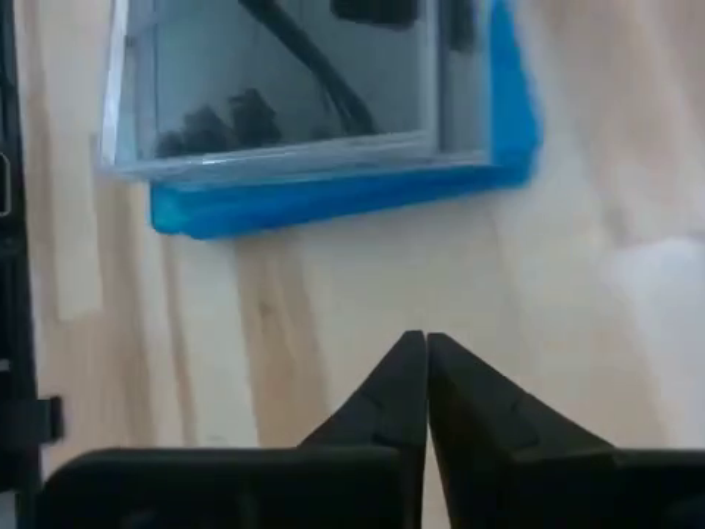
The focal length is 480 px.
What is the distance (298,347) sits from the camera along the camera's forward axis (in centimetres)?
23.6

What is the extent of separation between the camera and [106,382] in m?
0.273

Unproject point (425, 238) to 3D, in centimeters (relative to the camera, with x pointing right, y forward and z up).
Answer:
(3.4, 22.1, 1.2)

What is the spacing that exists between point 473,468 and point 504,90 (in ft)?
0.531

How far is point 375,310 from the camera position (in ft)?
0.738

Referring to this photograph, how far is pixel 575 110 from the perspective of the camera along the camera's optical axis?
0.676ft

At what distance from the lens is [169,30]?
204 millimetres

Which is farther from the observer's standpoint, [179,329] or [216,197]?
[179,329]

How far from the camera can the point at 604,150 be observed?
20.0 centimetres

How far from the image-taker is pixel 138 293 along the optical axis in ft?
0.896

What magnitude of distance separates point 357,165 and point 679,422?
160mm

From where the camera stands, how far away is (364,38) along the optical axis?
0.602 ft

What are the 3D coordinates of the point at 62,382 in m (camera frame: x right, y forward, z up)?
(-0.167, 0.283, -0.068)

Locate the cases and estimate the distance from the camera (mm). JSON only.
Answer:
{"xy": [306, 88], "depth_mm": 185}

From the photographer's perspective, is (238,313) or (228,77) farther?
(238,313)

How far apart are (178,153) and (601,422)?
20.1 centimetres

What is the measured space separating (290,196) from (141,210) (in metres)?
0.118
